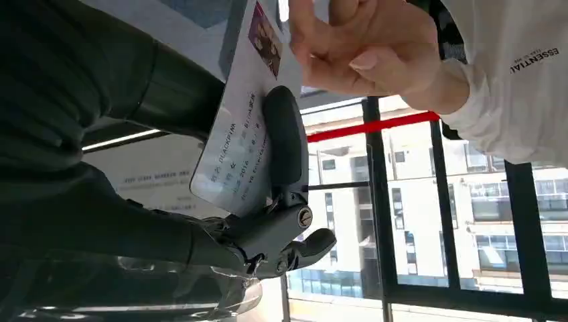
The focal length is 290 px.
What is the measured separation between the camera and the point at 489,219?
2.60 meters

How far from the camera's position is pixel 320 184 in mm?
3465

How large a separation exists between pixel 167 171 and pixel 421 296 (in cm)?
296.8

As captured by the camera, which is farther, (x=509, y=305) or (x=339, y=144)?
(x=339, y=144)

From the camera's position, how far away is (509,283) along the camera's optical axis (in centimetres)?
246.6

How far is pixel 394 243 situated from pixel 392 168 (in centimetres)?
78.0

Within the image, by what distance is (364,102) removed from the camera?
3303 mm

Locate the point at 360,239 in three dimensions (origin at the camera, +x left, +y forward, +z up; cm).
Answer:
(-84.2, 319.3, -83.9)

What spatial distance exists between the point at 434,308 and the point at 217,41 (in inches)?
117.55

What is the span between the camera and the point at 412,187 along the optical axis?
2.98m

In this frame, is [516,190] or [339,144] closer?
[516,190]

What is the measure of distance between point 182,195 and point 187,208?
6.18 inches

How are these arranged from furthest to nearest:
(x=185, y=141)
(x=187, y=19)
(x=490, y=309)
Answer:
(x=185, y=141)
(x=490, y=309)
(x=187, y=19)

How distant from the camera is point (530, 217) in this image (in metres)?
2.34

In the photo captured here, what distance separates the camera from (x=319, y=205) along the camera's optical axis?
344.2cm

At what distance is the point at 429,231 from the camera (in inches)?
112.29

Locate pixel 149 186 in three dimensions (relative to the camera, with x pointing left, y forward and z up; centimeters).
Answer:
(162.0, 347.4, -28.6)
